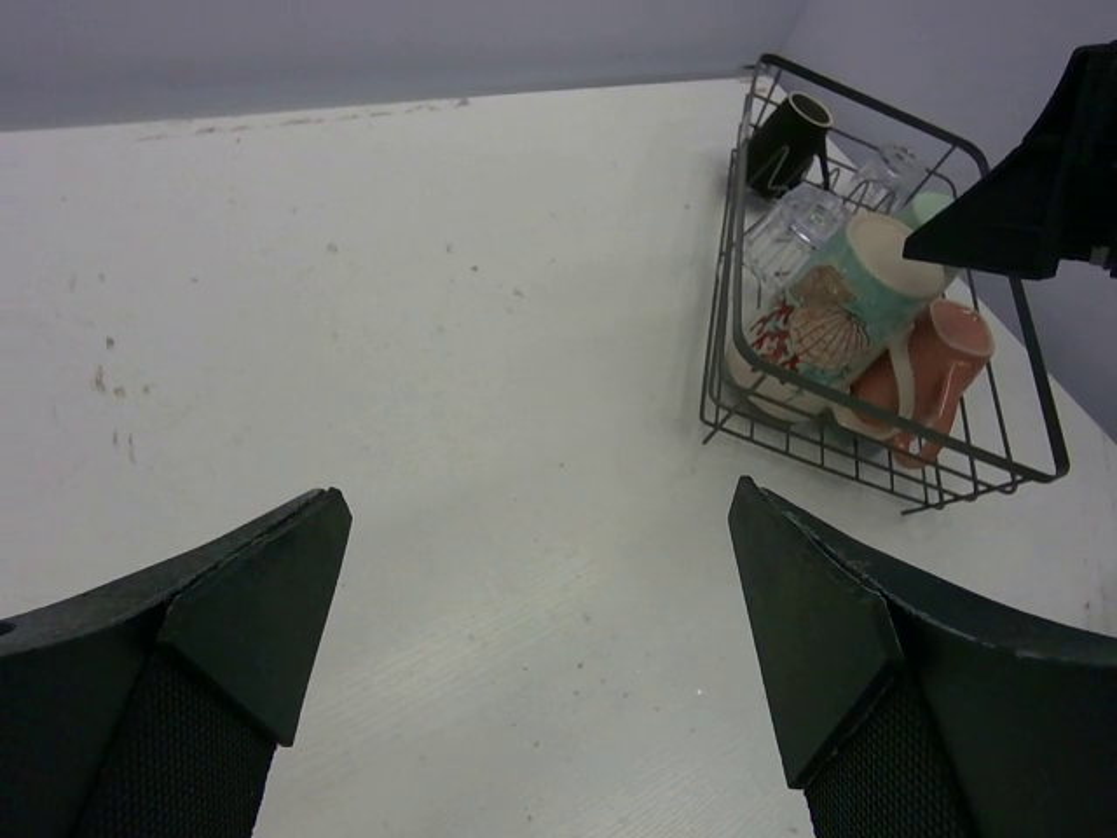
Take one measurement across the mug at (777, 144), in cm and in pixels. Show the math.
Real span ≈ 7.1 cm
Edges: (748, 144), (824, 146)
Span in pixels = √((824 - 748)² + (146 - 144)²) = 76 px
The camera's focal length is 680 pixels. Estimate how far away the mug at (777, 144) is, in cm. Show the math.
Distance from the camera = focal length · real span / span in pixels = 680 · 7.1 / 76 = 63.5 cm
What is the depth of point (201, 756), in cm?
9.4
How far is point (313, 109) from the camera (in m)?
0.60
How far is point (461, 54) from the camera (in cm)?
66.2
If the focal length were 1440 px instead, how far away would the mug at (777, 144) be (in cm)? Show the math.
Distance from the camera = focal length · real span / span in pixels = 1440 · 7.1 / 76 = 134.5 cm
